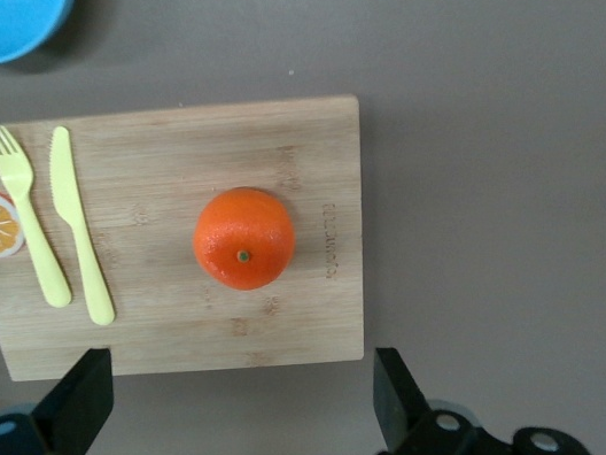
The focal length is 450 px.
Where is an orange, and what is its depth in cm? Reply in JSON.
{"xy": [243, 231], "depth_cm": 31.0}
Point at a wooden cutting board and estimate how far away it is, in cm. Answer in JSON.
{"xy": [149, 167], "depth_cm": 35.0}
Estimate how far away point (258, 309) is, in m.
0.390
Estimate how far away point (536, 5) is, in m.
0.328
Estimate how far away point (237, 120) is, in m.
0.340
